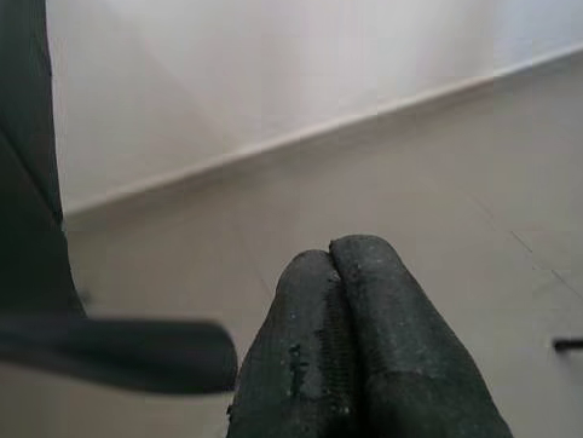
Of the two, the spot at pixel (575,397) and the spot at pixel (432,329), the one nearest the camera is the spot at pixel (432,329).
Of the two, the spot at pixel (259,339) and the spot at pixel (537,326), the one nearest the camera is the spot at pixel (259,339).
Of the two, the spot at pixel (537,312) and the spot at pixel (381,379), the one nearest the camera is the spot at pixel (381,379).
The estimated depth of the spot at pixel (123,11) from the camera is 88.0 centimetres.
